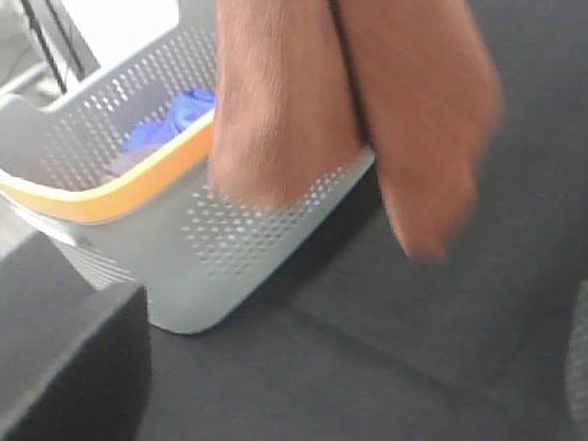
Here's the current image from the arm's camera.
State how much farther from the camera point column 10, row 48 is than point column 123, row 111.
225.3 cm.
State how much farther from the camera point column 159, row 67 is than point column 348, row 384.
24.4 cm.
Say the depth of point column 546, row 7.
85.4 cm.
